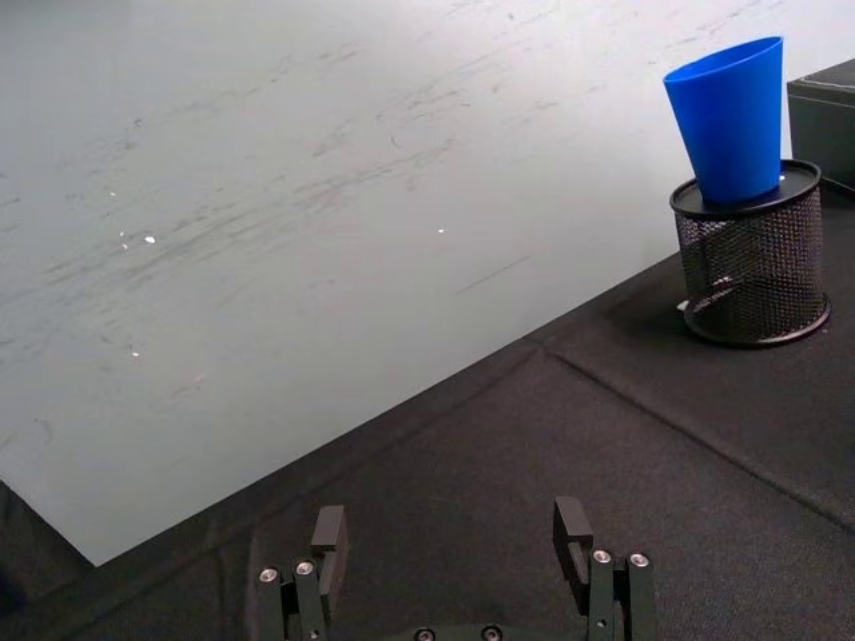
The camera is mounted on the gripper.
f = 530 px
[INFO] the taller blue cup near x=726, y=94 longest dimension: 0.09 m
